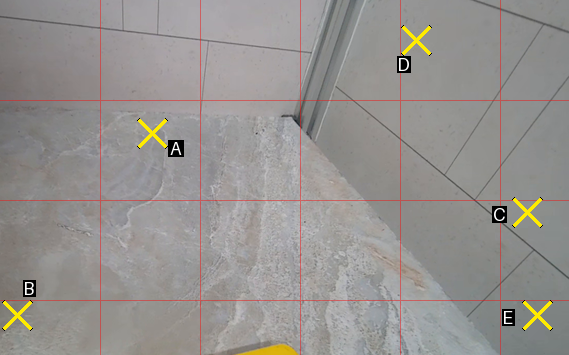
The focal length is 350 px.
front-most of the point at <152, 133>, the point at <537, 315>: The point at <537, 315>
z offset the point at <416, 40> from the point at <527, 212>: 9.1 cm
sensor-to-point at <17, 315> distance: 17.3 cm
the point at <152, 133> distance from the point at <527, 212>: 34.9 cm
